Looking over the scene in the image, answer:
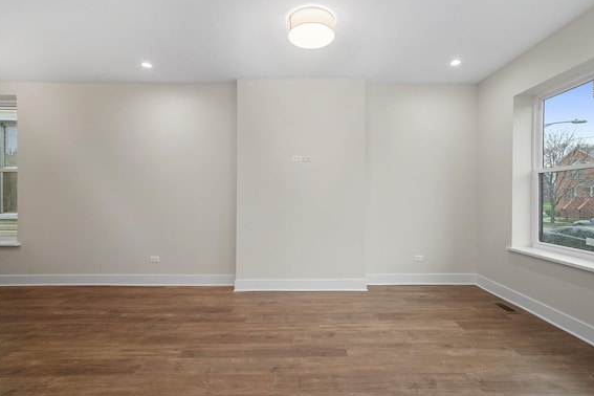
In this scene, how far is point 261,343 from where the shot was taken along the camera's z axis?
2268mm

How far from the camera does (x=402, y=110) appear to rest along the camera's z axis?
3768mm

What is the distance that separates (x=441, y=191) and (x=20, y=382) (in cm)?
457

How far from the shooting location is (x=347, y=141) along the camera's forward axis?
11.7 ft

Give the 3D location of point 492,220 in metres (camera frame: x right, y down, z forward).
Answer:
(2.61, 0.30, 3.36)

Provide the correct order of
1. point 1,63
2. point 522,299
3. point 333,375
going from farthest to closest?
point 1,63, point 522,299, point 333,375

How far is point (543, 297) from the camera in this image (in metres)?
2.58

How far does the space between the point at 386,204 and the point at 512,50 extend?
2.25 metres

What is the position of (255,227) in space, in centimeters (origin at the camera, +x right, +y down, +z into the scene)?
(-55, 41, 362)

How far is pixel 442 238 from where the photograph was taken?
371 cm

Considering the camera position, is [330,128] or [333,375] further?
[330,128]

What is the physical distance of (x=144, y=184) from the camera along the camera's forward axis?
156 inches

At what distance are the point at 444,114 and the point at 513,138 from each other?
0.96 meters

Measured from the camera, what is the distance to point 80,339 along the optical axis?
241 cm

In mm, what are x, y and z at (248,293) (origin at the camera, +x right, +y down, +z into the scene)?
(-615, 1252, 3466)

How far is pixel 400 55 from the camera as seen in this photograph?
299cm

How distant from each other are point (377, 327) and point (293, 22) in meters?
2.89

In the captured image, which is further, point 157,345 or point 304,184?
point 304,184

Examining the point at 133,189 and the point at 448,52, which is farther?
the point at 133,189

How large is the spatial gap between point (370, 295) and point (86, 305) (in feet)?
11.1

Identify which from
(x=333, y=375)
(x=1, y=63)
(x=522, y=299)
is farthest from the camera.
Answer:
(x=1, y=63)

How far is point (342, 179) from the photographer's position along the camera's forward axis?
3.57 metres

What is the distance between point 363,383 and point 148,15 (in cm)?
344
